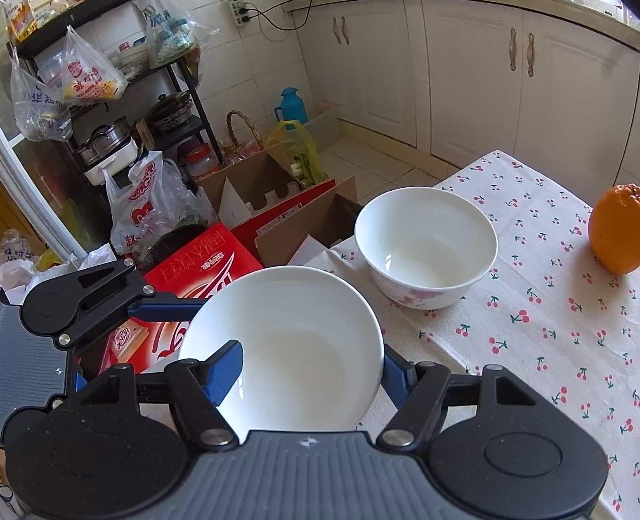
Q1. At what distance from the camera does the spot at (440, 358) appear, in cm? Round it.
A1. 21 centimetres

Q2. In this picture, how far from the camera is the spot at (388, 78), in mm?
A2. 1129 millimetres

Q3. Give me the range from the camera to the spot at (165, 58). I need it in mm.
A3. 814 millimetres

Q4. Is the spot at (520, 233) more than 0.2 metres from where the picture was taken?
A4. Yes

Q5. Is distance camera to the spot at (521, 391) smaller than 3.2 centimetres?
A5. No

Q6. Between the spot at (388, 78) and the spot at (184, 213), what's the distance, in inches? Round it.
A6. 39 inches

